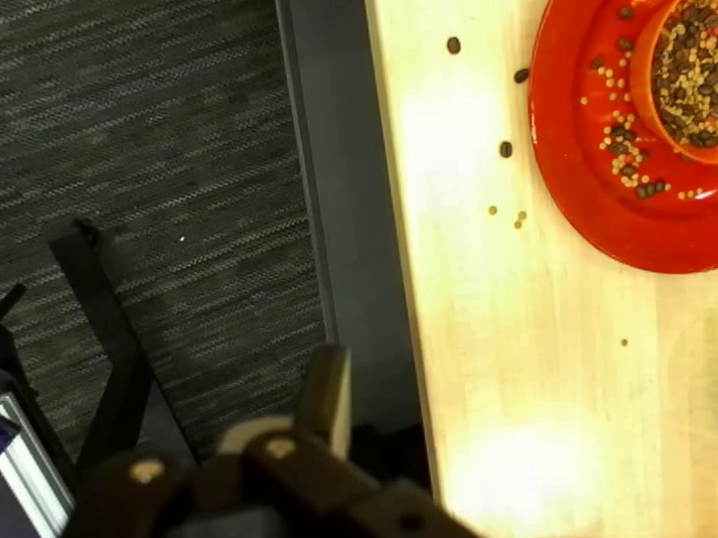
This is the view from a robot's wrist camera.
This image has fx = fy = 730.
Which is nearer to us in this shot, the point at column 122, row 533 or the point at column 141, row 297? The point at column 122, row 533.
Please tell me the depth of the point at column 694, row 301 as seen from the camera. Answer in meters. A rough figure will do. 0.5 meters.
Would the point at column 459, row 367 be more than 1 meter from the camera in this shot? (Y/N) N.
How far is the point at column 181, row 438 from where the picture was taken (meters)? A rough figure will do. 1.5 meters.
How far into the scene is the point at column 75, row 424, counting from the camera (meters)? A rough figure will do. 1.5 meters.
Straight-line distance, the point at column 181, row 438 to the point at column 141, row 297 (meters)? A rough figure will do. 0.3 meters.
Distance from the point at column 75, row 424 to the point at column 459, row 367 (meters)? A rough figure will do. 1.2 meters.
